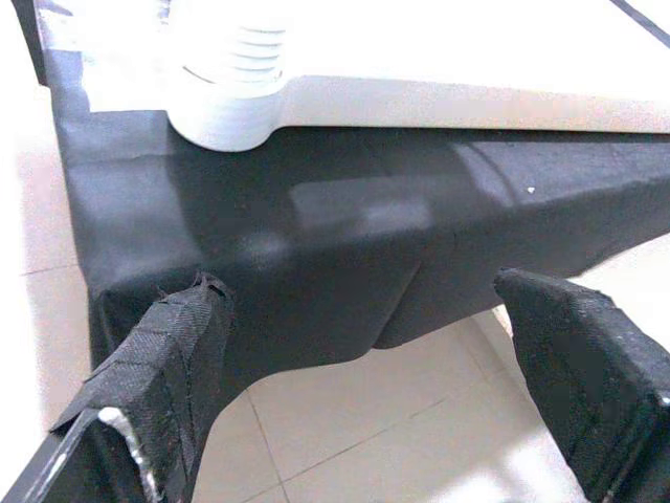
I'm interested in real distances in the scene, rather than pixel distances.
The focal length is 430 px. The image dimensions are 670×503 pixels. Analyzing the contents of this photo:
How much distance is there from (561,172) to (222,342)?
0.328 m

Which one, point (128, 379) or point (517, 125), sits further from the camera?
point (517, 125)

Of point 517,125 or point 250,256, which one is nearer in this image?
point 250,256

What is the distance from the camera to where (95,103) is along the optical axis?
221 millimetres

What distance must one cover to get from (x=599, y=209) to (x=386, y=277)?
0.226 meters

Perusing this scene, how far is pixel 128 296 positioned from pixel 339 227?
0.104 metres

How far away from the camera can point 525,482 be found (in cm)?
90.2

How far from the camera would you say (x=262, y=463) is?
75.6 cm

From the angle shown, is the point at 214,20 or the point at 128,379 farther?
the point at 214,20

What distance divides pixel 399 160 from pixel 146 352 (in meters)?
0.227

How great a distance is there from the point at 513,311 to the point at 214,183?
0.531 ft

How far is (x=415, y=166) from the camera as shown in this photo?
0.273m

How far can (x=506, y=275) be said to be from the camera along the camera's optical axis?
0.348ft

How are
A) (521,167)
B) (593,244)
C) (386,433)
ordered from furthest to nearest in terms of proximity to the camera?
(386,433) > (593,244) > (521,167)

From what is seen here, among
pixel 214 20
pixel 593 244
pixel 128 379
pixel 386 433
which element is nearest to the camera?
pixel 128 379

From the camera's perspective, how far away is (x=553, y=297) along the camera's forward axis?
0.280ft

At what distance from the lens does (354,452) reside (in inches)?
32.23

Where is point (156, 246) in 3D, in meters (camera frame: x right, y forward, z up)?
(-0.080, 0.186, 0.002)

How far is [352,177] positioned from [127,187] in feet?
0.388

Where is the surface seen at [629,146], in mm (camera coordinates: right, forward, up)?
(280, 407, 101)

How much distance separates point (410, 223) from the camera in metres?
0.243

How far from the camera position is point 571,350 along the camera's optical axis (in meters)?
0.077

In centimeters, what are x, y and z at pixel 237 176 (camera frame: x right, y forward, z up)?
(-5.3, 22.2, 3.9)
